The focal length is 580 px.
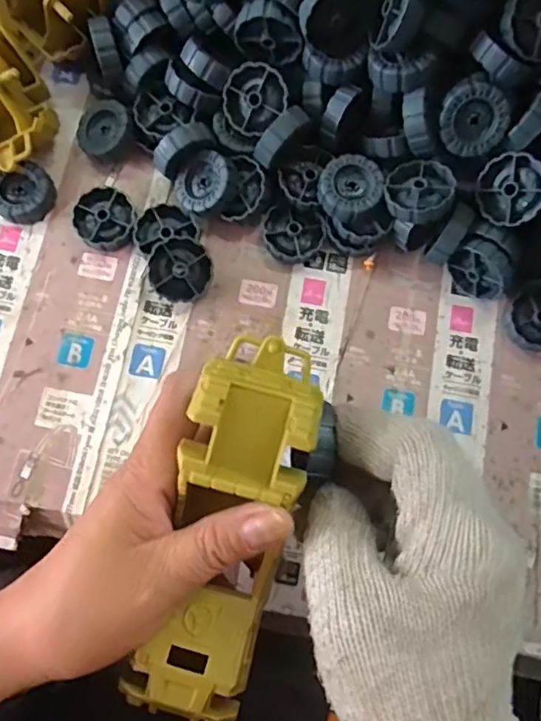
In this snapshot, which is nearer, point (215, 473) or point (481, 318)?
point (215, 473)

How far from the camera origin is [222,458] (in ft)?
0.76

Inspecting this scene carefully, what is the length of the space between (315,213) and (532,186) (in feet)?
0.41

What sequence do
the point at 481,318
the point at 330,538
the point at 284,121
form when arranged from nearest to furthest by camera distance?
the point at 330,538
the point at 284,121
the point at 481,318

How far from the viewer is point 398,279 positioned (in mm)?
370

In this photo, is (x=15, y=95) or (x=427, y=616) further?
(x=15, y=95)

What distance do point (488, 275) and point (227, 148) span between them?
17.7 centimetres

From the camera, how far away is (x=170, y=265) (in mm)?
347

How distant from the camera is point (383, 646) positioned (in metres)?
0.20

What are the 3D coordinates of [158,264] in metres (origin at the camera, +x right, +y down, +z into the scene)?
(-0.067, -0.057, 0.345)

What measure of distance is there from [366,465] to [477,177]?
0.20 metres

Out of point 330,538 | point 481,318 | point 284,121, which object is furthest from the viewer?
point 481,318

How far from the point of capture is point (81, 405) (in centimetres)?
34.5

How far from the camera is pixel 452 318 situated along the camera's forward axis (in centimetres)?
36.6

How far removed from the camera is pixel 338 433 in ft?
0.83

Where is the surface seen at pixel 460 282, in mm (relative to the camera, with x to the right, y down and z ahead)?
(121, -50, 369)

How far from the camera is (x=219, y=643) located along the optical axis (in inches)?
9.81

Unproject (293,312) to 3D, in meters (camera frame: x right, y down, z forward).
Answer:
(0.014, -0.030, 0.362)

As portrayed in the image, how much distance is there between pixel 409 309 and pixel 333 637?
0.22 m

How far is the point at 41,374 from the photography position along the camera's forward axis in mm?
349

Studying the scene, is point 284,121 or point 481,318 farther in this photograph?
point 481,318

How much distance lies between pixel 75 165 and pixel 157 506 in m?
0.25

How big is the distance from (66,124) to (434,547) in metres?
0.35
